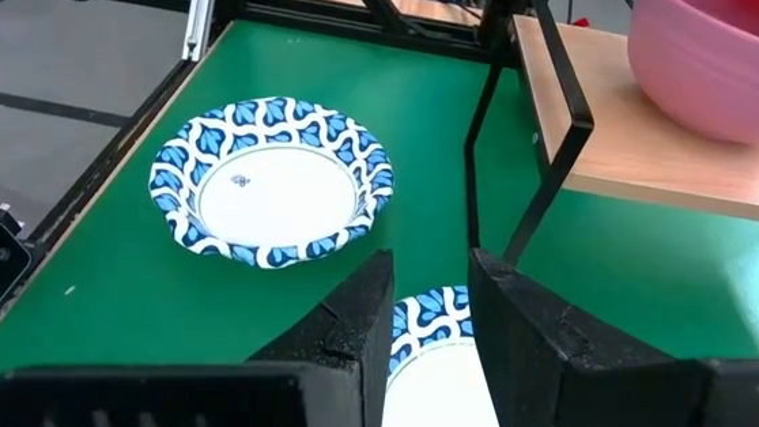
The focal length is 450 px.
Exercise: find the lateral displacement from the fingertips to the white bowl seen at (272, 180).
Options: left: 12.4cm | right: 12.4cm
left: 12.4cm
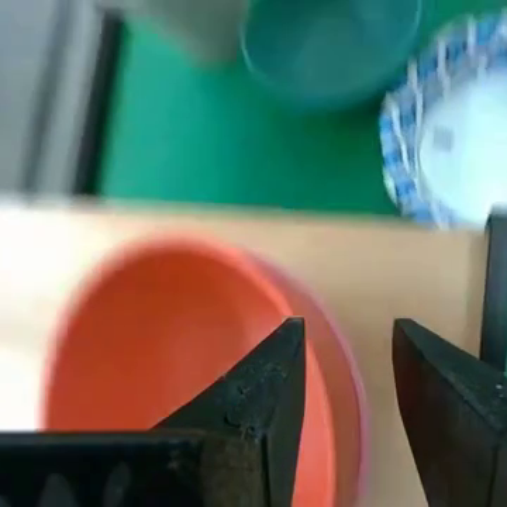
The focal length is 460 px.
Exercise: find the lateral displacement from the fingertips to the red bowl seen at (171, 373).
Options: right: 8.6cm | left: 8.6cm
left: 8.6cm
